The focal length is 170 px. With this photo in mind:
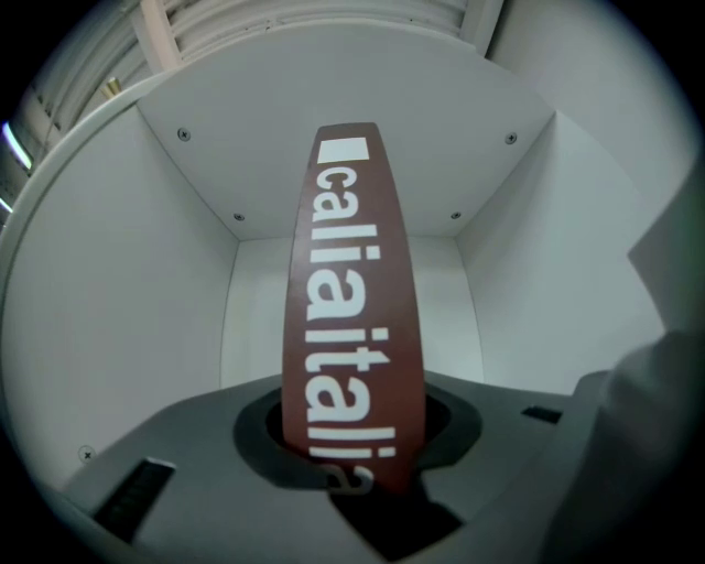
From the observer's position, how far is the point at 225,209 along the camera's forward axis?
0.572 ft

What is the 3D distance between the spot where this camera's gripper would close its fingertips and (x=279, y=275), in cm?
17.5

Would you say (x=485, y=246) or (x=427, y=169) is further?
(x=485, y=246)

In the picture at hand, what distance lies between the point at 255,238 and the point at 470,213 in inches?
13.02

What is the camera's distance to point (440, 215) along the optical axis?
0.691ft

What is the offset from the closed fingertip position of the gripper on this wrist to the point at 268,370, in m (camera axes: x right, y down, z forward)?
(-0.117, 0.062, 0.077)

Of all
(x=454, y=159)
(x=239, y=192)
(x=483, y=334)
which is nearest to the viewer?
(x=454, y=159)

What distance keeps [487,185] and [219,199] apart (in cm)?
32.7

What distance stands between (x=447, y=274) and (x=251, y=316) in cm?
29.4

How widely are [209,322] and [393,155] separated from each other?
0.278 m

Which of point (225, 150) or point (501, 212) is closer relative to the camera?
point (225, 150)

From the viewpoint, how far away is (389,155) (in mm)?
134

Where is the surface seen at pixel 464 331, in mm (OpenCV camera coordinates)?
(164, 72, 213)

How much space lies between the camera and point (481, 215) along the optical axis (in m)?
0.199

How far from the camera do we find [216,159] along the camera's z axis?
0.368 ft

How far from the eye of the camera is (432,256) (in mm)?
246

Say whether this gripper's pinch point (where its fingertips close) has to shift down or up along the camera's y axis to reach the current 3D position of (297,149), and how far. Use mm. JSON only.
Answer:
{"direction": "up", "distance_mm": 174}

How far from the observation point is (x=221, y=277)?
0.638 ft

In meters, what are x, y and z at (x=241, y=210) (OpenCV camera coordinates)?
(-0.145, -0.093, 0.184)

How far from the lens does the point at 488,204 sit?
0.593ft

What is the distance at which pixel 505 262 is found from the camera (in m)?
0.173

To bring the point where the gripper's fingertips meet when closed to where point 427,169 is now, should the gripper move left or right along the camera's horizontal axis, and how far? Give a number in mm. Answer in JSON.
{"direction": "right", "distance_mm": 70}

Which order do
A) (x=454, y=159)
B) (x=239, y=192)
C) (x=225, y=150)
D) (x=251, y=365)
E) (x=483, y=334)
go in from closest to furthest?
(x=225, y=150) < (x=454, y=159) < (x=239, y=192) < (x=251, y=365) < (x=483, y=334)

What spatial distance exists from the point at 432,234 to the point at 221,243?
0.316 metres

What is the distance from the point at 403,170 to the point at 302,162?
4.00 inches

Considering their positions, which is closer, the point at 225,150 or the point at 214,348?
the point at 225,150

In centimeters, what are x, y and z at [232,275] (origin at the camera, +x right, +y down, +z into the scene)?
(-18.1, -0.9, 22.0)
